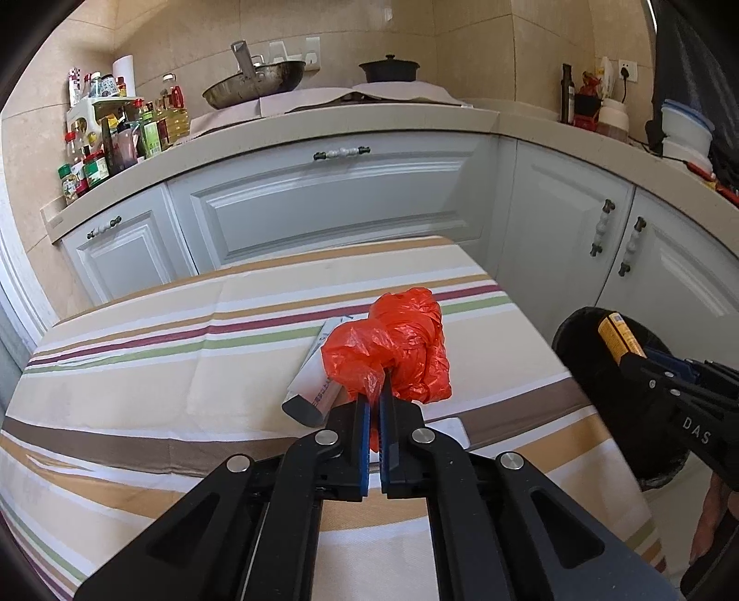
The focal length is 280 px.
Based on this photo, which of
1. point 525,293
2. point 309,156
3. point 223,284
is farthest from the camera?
point 525,293

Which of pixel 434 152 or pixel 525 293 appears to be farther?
pixel 525 293

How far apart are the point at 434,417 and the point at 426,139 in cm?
60.7

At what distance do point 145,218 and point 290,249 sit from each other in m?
0.372

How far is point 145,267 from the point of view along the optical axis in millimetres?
523

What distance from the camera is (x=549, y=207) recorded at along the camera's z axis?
0.522 metres

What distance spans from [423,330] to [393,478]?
8.2cm

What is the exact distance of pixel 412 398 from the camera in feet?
0.413

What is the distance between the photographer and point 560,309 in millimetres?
568

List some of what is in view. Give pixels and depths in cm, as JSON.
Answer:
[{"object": "crumpled red plastic bag", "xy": [397, 342], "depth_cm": 12.5}, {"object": "striped table", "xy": [139, 370], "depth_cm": 20.2}, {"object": "flat white packet", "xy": [310, 375], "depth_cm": 16.6}]

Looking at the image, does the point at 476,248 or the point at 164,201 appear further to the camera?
the point at 476,248

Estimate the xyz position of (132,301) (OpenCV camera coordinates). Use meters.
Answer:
(-0.345, -0.013, 0.296)

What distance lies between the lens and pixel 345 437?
0.270 ft

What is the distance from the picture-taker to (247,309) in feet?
0.875

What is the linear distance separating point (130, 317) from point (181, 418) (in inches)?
8.26

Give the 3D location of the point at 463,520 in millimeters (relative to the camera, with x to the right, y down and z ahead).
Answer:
(20, 46, 47)

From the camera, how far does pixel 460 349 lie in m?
0.212

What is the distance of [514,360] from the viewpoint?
0.198 m
